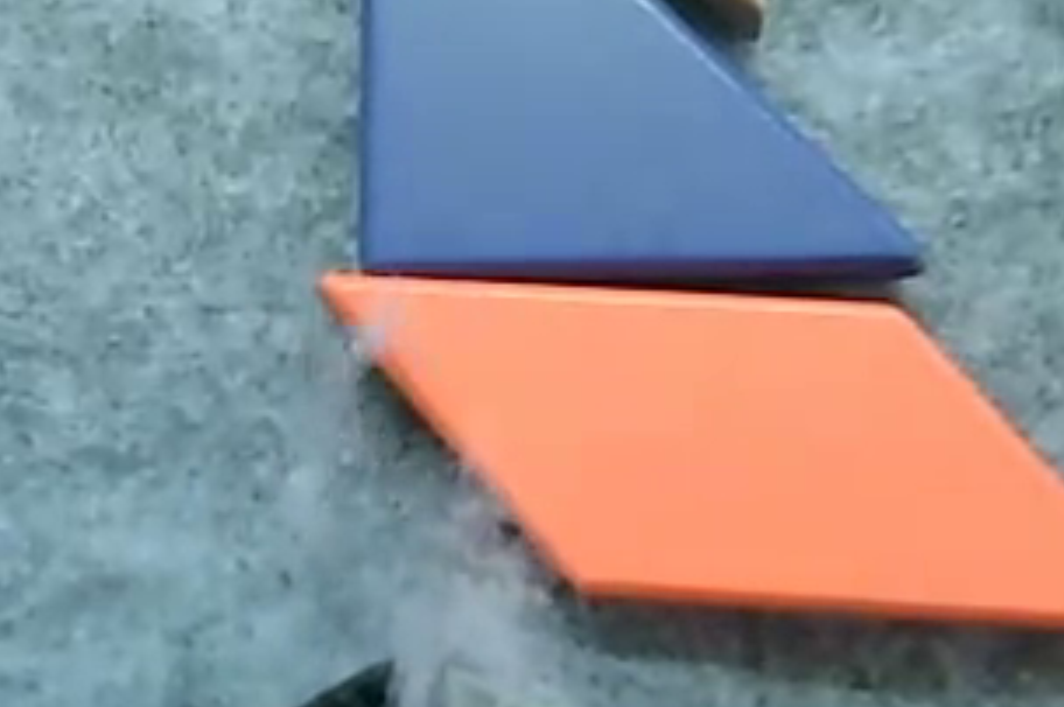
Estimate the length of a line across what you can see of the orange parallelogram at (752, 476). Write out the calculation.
Physical span ≈ 2.5 cm
Opposite edges: (743, 608), (765, 297)
Span in pixels = √((765 − 743)² + (608 − 297)²) = 312 px
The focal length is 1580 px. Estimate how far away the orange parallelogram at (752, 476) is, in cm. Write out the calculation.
Depth = focal length × physical span / span in pixels = 1580 × 2.5 / 312 = 12.7 cm
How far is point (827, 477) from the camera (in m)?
0.125
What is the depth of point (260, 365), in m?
0.138
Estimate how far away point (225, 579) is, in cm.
13.6
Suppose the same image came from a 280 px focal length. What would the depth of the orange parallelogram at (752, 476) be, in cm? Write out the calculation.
Depth = focal length × physical span / span in pixels = 280 × 2.5 / 312 = 2.2 cm
